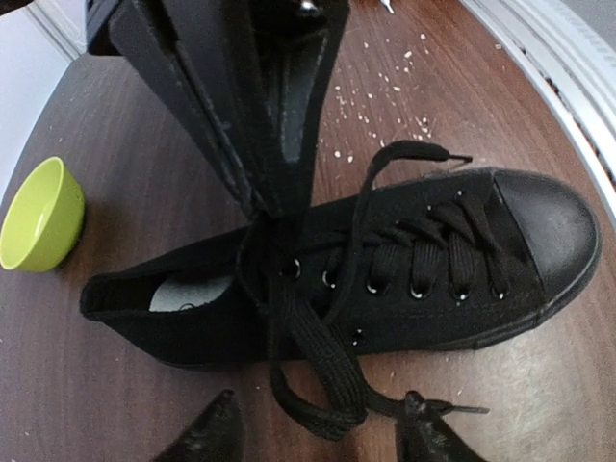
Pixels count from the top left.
Q: If this image is rotated 90 degrees counterclockwise, would the black shoe near (463, 259) end up above or below the gripper? Return JSON.
A: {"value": "above"}
Q: Scanning the camera image from right to left, does the black shoe near (463, 259) show up earlier than the gripper? Return JSON.
A: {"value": "yes"}
